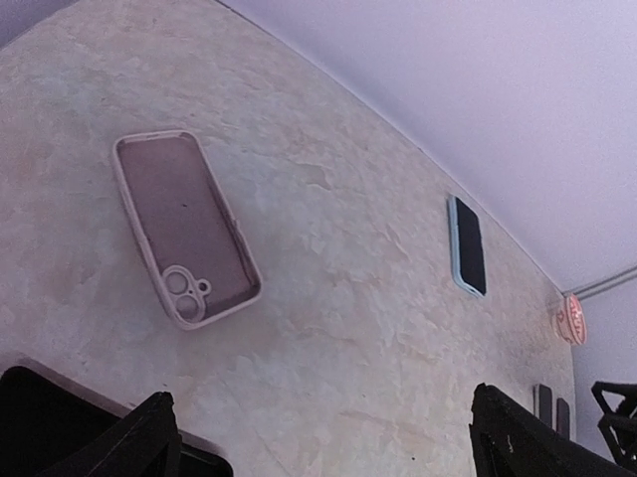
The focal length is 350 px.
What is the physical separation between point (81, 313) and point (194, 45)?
0.980 feet

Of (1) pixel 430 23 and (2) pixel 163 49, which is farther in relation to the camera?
(1) pixel 430 23

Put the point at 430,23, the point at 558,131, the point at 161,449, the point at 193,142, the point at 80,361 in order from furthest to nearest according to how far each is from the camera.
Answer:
the point at 558,131
the point at 430,23
the point at 193,142
the point at 80,361
the point at 161,449

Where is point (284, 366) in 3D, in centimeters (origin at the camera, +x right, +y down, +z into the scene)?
(-2.6, 9.4, 24.9)

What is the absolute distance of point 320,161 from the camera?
36.8cm

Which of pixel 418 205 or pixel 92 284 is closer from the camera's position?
pixel 92 284

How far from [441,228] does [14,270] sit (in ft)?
1.552

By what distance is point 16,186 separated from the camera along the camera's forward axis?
174 millimetres

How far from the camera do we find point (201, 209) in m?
0.259

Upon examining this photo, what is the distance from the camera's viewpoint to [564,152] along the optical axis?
1.618ft

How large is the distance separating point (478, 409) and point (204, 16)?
461 mm

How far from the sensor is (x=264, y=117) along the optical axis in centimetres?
34.5

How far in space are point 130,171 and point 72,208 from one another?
0.177 feet

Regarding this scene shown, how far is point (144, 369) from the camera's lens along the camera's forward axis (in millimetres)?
189

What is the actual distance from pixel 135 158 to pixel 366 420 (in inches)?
11.14

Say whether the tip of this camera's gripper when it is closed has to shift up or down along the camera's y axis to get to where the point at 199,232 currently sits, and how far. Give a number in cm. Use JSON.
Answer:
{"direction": "up", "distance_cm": 5.6}

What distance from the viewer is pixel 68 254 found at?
7.31 inches

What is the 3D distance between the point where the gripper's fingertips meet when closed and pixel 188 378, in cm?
14.4

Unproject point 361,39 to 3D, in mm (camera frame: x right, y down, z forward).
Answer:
(59, -280, 436)

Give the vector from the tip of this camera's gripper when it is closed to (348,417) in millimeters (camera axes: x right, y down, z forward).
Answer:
(23, 95, 167)

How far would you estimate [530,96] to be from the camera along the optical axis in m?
0.437

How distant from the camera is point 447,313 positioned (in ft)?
1.308

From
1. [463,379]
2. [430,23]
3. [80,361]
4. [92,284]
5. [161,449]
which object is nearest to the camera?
[161,449]

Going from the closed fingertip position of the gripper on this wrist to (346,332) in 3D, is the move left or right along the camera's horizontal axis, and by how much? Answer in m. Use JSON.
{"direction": "right", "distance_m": 0.022}

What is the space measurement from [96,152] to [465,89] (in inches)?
18.87

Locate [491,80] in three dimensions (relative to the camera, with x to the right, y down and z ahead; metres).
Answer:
(0.251, -0.232, 0.438)
